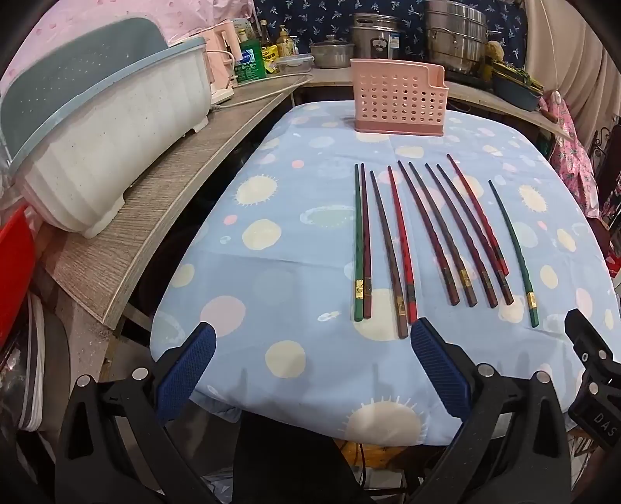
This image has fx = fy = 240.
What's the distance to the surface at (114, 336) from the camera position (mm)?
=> 231
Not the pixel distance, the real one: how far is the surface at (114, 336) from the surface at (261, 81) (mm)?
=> 779
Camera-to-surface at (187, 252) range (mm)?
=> 284
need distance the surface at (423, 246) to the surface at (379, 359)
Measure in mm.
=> 133
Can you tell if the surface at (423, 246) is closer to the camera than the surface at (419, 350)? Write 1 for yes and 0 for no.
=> 0
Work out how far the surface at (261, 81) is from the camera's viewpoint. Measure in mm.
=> 618
